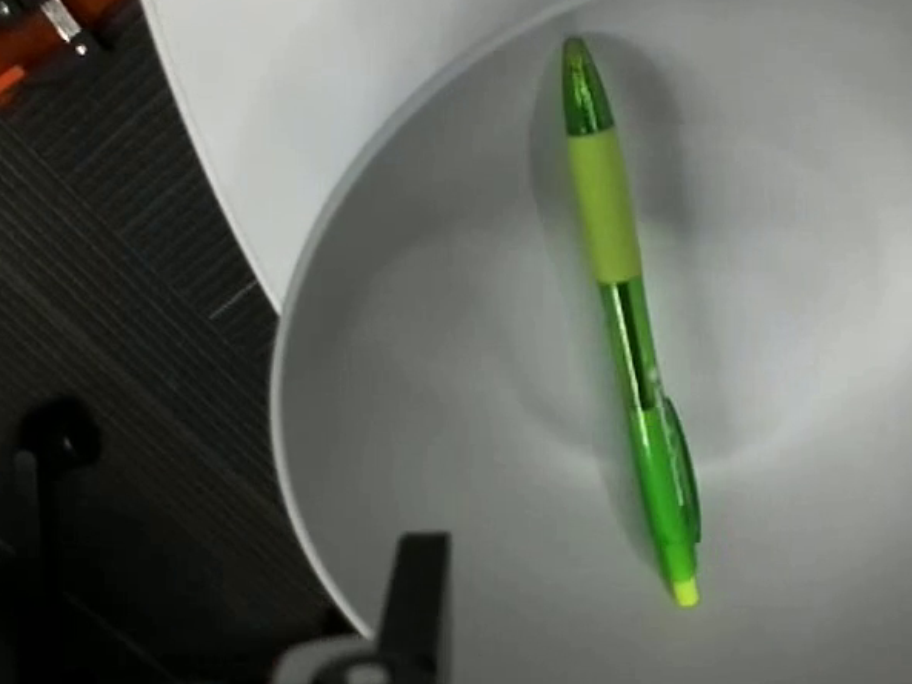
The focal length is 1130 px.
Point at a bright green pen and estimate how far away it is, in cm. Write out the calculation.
Position in the image: (660, 454)
Edge pixels: (569, 40), (693, 605)
Apparent size = √((693 - 569)² + (605 - 40)²) = 578 px
Actual size ≈ 13.3 cm
Distance = focal length · actual size / apparent size = 1130 · 13.3 / 578 = 26.0 cm
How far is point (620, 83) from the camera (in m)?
0.24
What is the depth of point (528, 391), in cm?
26.8
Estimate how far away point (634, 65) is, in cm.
23.3
